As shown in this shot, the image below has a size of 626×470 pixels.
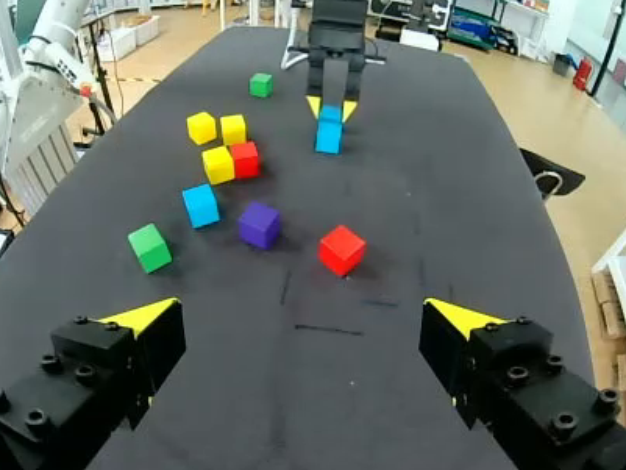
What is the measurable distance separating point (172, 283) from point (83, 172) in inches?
9.61

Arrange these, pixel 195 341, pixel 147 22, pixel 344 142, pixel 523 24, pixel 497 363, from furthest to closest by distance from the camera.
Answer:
pixel 523 24 → pixel 147 22 → pixel 344 142 → pixel 195 341 → pixel 497 363

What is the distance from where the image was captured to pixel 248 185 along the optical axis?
37.7 cm

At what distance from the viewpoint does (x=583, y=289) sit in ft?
3.80

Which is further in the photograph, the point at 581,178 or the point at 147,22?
the point at 147,22

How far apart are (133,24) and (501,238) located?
3821mm

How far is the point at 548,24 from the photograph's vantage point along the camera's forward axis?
3.00 m

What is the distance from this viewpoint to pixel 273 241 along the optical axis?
0.33 meters

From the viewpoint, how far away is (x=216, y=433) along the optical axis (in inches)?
8.20

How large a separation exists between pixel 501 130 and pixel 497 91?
8.316 ft

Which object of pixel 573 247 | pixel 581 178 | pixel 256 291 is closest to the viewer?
pixel 256 291

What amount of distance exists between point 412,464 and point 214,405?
0.511 feet

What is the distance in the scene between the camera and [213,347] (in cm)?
25.4

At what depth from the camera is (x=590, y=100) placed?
8.907 feet

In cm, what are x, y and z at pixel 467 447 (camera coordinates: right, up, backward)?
(12.0, -17.5, -20.2)

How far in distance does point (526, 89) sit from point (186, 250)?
3.47 metres

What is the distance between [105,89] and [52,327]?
1631 millimetres

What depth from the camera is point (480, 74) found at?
103.42 inches

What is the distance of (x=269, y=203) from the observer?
14.20 inches

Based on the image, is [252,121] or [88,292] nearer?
[88,292]

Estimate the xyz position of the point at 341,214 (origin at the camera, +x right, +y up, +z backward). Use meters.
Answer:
(0.030, 0.022, -0.356)

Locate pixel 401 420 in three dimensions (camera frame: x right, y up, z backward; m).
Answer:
(0.067, -0.147, -0.222)

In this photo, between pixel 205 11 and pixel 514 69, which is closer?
pixel 514 69
